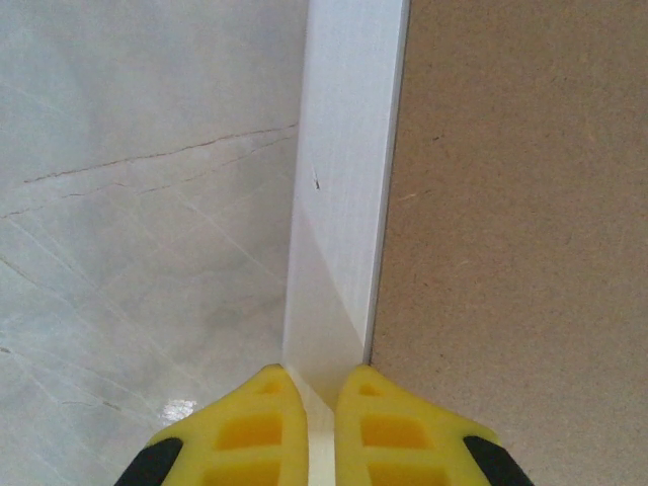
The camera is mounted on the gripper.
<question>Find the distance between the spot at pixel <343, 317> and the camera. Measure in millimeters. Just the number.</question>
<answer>98</answer>
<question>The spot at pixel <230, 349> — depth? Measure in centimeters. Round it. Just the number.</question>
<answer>11</answer>
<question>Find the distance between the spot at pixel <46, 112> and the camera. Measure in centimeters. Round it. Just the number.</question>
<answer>10</answer>
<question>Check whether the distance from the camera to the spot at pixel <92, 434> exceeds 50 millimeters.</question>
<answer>yes</answer>
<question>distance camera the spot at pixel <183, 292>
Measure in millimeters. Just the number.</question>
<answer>109</answer>
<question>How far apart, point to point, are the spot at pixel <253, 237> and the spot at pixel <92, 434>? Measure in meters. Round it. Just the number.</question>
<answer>0.08</answer>
